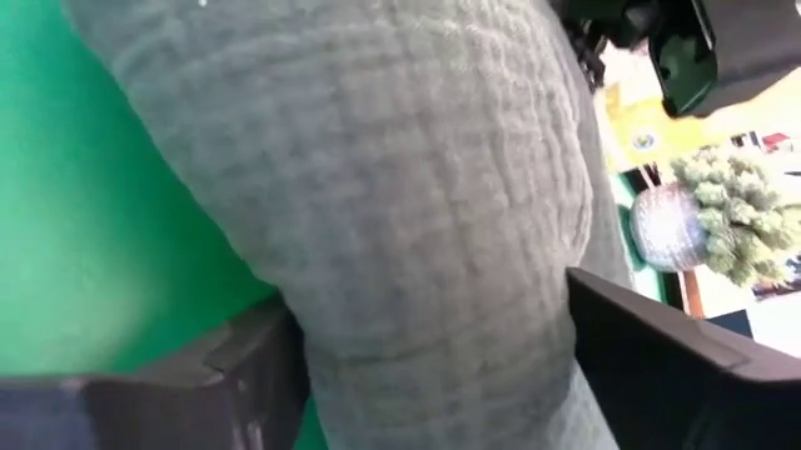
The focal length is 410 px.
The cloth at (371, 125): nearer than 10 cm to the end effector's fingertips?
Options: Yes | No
Yes
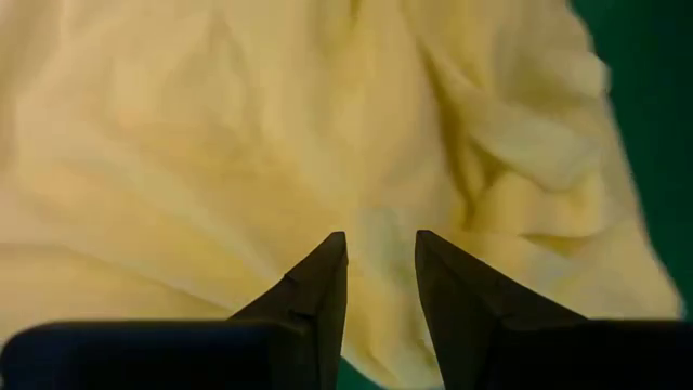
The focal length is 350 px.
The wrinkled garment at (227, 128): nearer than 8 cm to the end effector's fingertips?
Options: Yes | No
No
